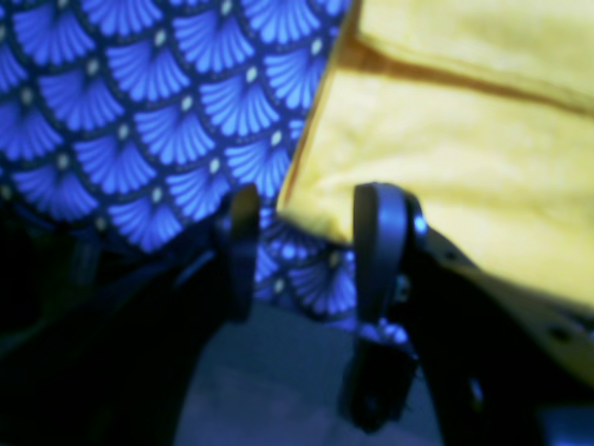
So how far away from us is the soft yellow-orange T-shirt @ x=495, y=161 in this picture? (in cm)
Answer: ~13.8 cm
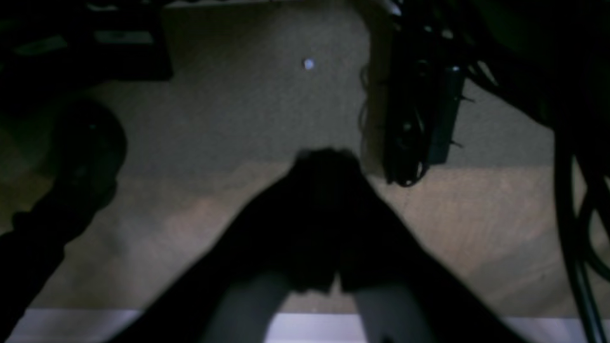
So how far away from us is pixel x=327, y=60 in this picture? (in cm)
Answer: ~53.7 cm
